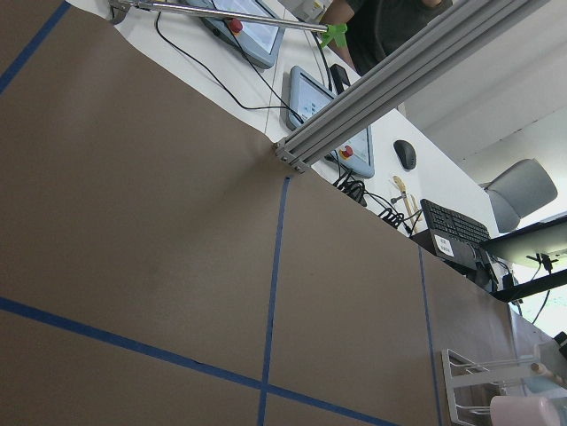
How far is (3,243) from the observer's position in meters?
0.382

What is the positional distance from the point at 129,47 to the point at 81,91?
0.124 meters

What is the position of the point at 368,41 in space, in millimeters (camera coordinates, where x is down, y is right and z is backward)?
(-685, 331, -1622)

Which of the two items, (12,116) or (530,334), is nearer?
(12,116)

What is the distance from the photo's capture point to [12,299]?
369mm

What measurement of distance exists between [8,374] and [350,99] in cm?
51.8

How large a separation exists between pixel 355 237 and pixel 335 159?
0.932 ft

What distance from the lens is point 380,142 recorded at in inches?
50.45

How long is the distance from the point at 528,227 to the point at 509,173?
4.349 ft

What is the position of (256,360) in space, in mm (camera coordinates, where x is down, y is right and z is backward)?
(182, -34, -517)

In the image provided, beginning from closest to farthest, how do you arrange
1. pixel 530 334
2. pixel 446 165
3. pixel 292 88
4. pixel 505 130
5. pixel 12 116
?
1. pixel 12 116
2. pixel 292 88
3. pixel 530 334
4. pixel 446 165
5. pixel 505 130

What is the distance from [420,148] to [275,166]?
942mm

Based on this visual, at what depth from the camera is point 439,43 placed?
0.523 meters

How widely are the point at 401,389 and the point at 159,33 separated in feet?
2.594

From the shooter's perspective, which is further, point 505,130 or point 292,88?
point 505,130

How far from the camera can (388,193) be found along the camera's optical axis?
3.848 feet

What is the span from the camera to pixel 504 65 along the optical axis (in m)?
2.299

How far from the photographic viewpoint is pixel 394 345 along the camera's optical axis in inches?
28.35

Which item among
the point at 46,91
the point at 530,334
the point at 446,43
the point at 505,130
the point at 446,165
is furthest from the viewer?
the point at 505,130

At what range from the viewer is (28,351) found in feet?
1.183

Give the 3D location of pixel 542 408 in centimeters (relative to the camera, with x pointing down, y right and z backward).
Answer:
(30.9, 41.4, -65.5)

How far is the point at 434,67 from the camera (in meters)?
0.552
